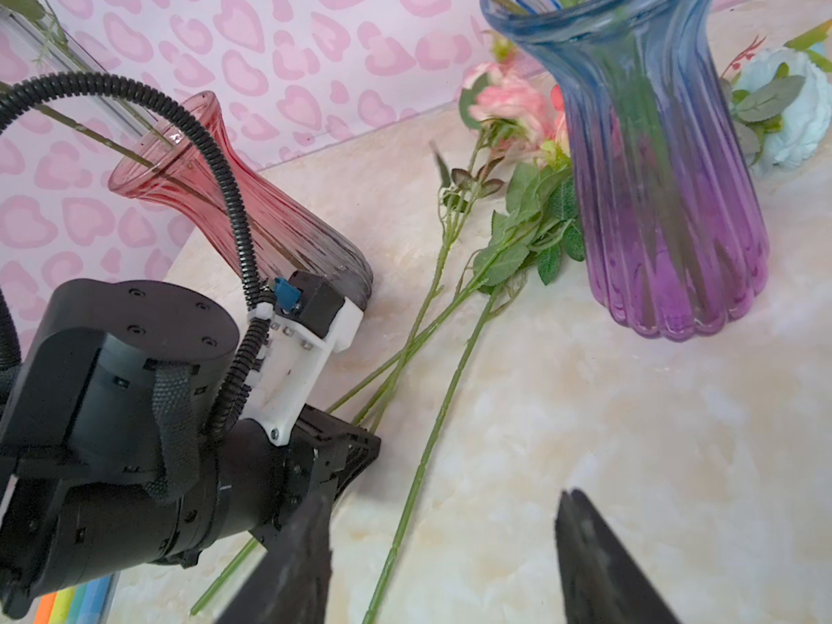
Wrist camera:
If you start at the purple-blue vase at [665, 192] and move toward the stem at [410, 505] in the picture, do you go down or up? down
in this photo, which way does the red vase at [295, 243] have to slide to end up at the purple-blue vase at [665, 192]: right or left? right
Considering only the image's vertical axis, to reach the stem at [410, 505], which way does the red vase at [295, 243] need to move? down
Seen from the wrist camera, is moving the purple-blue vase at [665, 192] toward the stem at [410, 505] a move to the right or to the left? left
